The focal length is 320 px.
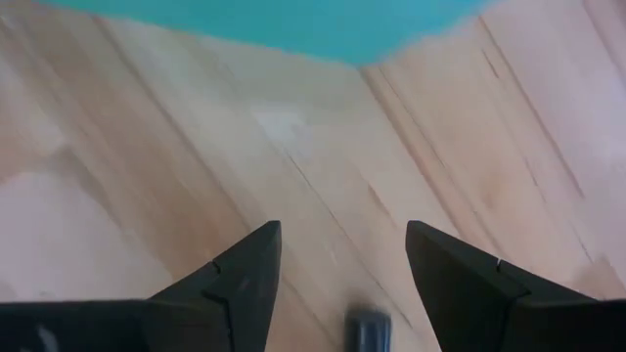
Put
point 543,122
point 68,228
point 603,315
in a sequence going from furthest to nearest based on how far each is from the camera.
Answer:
1. point 543,122
2. point 68,228
3. point 603,315

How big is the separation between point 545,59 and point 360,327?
164 millimetres

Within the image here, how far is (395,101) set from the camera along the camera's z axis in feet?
0.48

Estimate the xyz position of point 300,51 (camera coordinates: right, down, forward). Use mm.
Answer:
(-6, -55, 137)

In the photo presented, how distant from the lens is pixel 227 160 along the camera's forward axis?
12.9 centimetres

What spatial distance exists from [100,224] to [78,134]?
0.114 ft

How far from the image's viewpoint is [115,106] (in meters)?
0.12

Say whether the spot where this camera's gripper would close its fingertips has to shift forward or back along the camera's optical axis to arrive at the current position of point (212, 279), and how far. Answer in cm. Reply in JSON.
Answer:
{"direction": "back", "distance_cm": 4.3}

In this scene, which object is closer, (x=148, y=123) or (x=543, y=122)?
(x=148, y=123)

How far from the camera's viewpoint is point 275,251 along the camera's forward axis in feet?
0.31

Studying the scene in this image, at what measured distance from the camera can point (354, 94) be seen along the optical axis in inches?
5.57

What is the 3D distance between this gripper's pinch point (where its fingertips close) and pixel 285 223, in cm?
3.3

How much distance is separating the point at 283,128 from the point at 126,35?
7.0 centimetres

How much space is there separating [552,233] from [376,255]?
0.318 feet

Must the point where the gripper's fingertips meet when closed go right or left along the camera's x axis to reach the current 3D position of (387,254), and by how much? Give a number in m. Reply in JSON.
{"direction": "right", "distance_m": 0.023}

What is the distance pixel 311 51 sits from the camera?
13.7cm

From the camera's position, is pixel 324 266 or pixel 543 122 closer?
pixel 324 266

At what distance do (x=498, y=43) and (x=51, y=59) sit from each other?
19.6 centimetres

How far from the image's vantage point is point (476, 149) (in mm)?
154

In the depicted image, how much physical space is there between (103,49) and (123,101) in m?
0.02

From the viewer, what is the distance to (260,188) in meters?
0.13

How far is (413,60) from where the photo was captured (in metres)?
0.15

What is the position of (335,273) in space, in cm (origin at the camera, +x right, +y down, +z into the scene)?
(0.9, 4.1, 13.7)

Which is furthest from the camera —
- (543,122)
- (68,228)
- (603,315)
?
(543,122)

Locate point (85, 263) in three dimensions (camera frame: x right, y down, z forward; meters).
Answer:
(-0.085, 0.032, 0.118)

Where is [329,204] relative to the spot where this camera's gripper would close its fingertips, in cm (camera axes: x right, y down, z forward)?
(-0.4, -0.7, 2.9)

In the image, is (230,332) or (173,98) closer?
(230,332)
